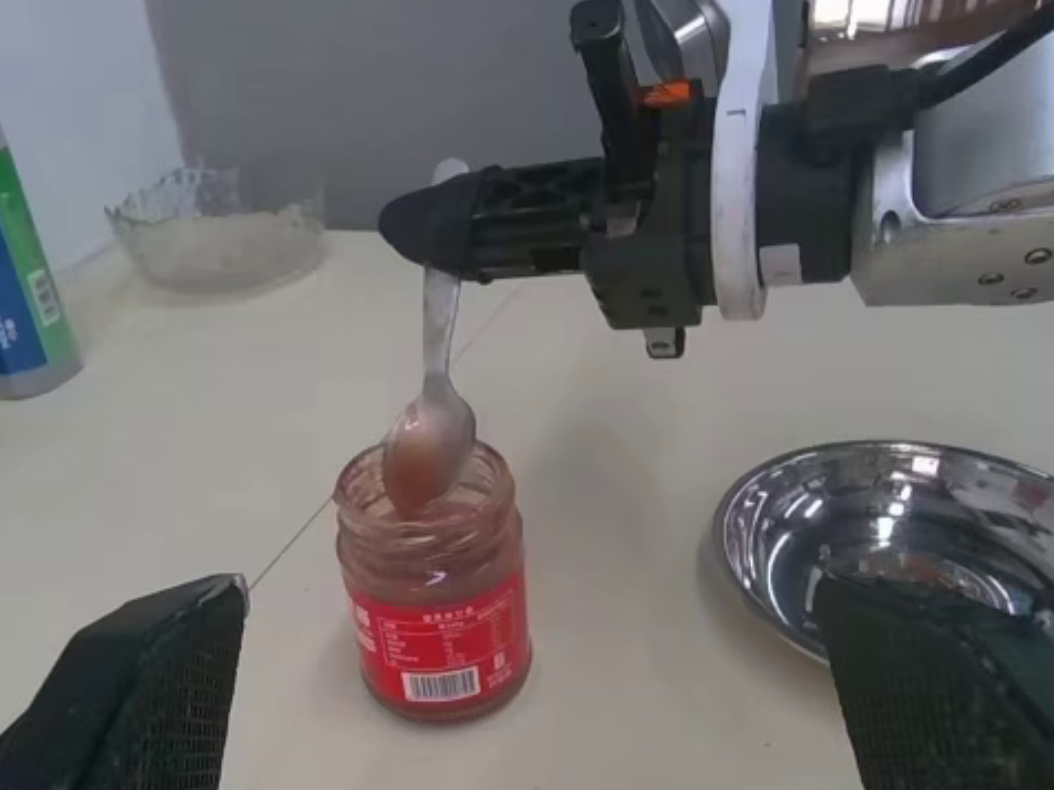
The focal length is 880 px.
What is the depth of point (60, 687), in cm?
7.0
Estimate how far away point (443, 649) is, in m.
0.261
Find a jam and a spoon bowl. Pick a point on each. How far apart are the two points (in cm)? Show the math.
Jam: pixel (432, 587), depth ≈ 24.8 cm
Spoon bowl: pixel (430, 445), depth ≈ 24.6 cm
Gap across the image ≈ 4.0 cm
Depth gap = 24.8 - 24.6 = 0.2 cm
Total distance = sqrt(gap across the image^2 + depth gap^2) = sqrt(4.0^2 + 0.2^2) = 4.0 cm
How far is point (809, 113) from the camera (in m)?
0.209
